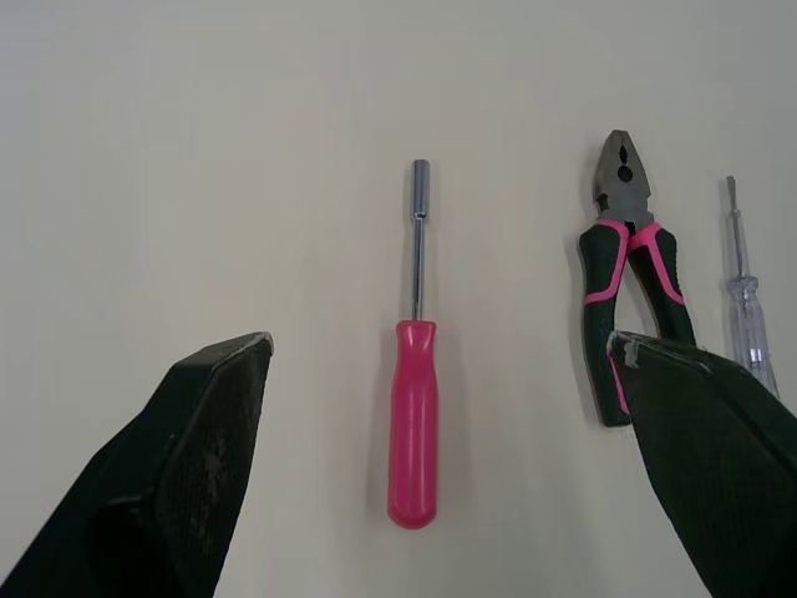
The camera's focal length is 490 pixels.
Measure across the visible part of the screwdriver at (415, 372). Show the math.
Actual size ~ 17.8 cm
Edges: (412, 528), (421, 160)
Size in the image = sqrt((421 - 412)**2 + (528 - 160)**2) = 368 px
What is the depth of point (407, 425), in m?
0.210
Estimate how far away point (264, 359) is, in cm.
9.6
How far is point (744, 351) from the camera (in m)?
0.245
